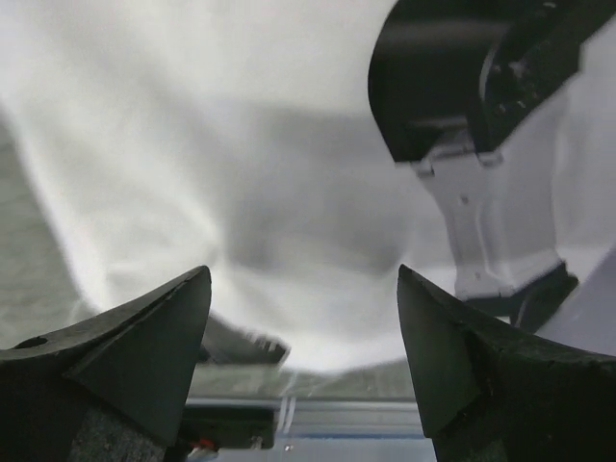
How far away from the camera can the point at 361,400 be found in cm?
29.7

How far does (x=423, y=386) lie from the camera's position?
11.2cm

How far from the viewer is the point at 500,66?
113mm

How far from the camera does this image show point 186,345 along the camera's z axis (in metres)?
0.120

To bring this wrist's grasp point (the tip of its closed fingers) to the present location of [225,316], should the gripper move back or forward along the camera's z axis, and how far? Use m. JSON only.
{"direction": "forward", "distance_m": 0.044}

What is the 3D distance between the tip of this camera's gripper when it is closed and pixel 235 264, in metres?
0.041

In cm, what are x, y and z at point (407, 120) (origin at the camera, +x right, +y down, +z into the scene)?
(3.2, -3.8, 13.1)

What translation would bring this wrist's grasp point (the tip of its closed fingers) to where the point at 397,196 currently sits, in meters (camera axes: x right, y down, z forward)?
(0.038, -0.031, 0.002)

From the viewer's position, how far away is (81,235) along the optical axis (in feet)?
0.537

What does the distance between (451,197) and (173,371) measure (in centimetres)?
11.7

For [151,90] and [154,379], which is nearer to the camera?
[154,379]

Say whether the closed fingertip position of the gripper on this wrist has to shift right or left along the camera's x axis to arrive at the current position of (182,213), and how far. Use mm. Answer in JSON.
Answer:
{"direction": "left", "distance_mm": 50}

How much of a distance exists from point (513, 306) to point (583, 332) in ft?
0.271

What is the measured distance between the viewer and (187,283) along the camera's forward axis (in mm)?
123

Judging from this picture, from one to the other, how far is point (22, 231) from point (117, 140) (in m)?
0.073

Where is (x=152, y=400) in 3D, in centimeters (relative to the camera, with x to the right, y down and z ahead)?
(-4.2, 4.4, 9.7)

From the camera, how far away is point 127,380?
3.33 inches

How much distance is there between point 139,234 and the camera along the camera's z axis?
165 millimetres

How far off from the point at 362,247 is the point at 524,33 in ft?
0.321

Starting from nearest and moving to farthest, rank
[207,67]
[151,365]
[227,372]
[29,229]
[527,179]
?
1. [151,365]
2. [207,67]
3. [527,179]
4. [29,229]
5. [227,372]

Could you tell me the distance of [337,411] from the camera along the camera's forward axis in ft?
1.019

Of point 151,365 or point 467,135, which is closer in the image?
point 151,365

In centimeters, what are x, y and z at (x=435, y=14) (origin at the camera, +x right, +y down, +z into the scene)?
(3.3, -6.0, 10.5)

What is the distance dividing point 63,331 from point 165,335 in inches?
1.00

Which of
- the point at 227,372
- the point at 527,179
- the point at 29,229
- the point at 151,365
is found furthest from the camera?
the point at 227,372

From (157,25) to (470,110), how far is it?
10.2 cm
